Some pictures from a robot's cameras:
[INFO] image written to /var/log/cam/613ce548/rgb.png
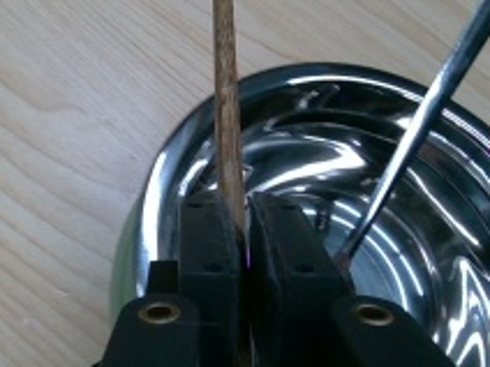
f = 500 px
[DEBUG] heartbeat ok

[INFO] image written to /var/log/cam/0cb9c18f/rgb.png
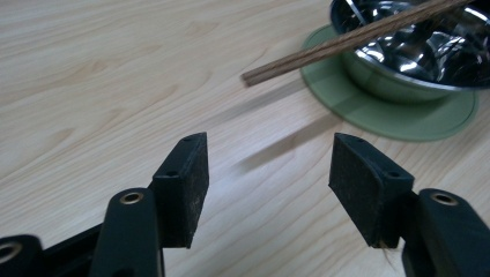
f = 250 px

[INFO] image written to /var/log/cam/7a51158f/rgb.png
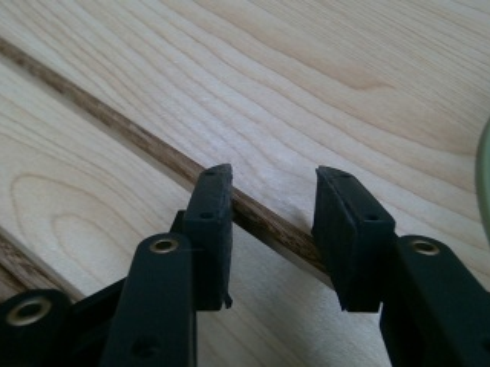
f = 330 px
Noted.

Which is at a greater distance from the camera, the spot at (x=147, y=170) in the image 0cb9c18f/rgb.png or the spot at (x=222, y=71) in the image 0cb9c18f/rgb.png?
spot at (x=222, y=71) in the image 0cb9c18f/rgb.png
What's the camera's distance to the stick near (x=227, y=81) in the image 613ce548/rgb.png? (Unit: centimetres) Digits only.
12.0
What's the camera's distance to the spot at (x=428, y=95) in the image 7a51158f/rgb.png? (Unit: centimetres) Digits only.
14.4
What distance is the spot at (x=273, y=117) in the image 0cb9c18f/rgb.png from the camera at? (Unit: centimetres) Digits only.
27.2
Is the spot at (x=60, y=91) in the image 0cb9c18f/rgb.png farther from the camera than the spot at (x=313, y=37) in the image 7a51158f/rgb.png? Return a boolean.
True
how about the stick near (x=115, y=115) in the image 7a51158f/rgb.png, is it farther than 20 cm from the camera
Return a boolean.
False
